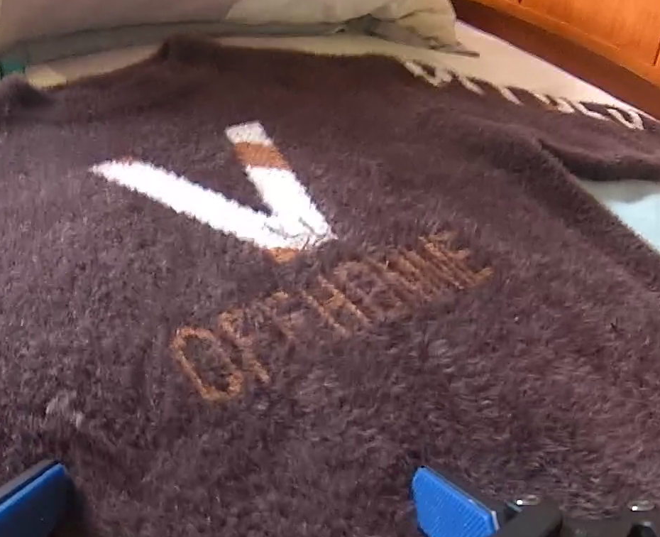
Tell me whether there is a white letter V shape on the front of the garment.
Yes, there is a white V shape on the front of it.

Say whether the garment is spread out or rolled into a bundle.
The garment is spread out.

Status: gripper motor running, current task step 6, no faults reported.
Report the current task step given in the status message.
The current task step is 6.

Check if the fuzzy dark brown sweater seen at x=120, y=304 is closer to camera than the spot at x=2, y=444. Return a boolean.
false

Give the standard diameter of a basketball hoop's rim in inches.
A standard basketball rim is 18 inches in diameter.

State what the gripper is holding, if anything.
Nothing; its jaws are apart.

